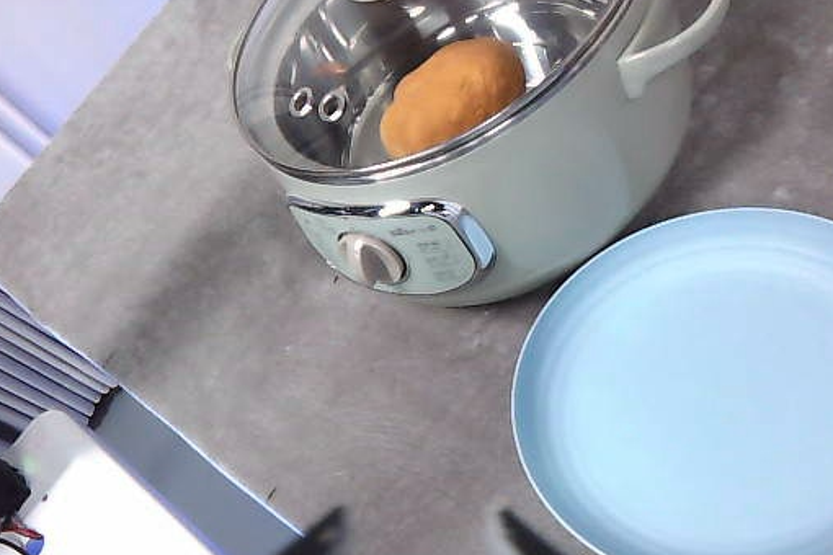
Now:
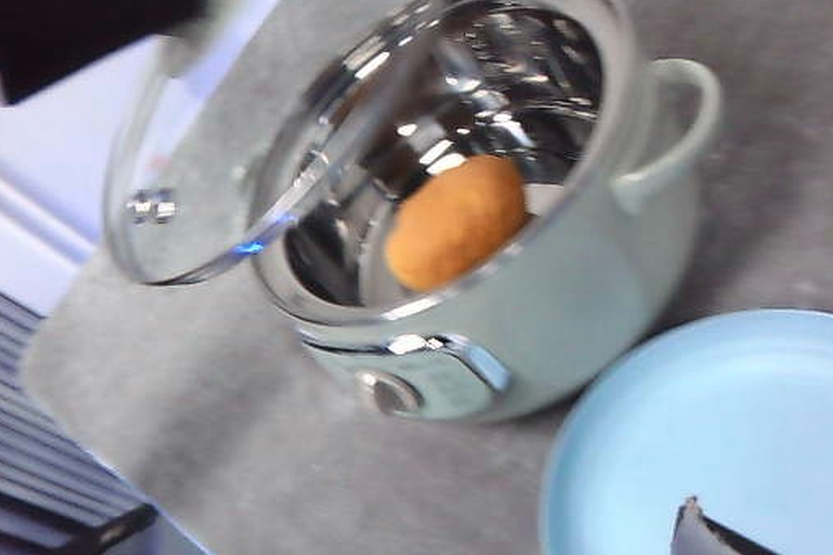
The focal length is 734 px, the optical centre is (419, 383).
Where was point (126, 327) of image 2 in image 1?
[92, 206]
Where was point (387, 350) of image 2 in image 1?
[377, 213]
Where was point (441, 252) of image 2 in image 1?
[437, 124]
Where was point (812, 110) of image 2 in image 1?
[803, 31]
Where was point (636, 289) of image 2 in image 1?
[624, 177]
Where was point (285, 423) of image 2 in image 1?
[257, 305]
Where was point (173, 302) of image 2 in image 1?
[143, 185]
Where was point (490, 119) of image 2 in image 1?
[495, 11]
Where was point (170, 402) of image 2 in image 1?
[137, 281]
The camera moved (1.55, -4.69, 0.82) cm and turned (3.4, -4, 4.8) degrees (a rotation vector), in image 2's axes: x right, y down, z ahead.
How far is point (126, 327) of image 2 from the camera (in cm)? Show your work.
Match in image 1: (92, 206)
Lens distortion: small
Corrected for the turn = (92, 206) rotated by (-3.4, 4, -4.8) degrees = (144, 280)
Disparity in y = 280 - 327 = -47 px
Pixels from centre = 280 - 383 = -103 px
Depth = (focal length × move down - pixels from centre × move ahead) / disparity = (734 × (-4.69) - (-103) × 0.82) / (-47) = (-3442.46 - (-84.46)) / (-47) = -3358 / (-47) = 71.4 cm
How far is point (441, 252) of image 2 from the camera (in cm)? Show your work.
Match in image 1: (437, 124)
Lens distortion: small
Corrected for the turn = (437, 124) rotated by (-3.4, 4, -4.8) degrees = (468, 169)
Disparity in y = 169 - 252 = -83 px
Pixels from centre = 169 - 383 = -214 px
Depth = (focal length × move down - pixels from centre × move ahead) / disparity = (734 × (-4.69) - (-214) × 0.82) / (-83) = (-3442.46 - (-175.48)) / (-83) = -3266.98 / (-83) = 39.4 cm
